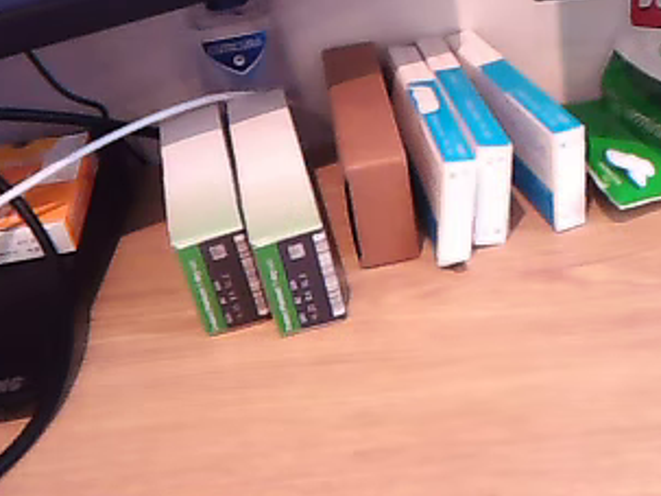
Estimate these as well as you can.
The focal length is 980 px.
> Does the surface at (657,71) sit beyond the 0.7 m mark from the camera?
no
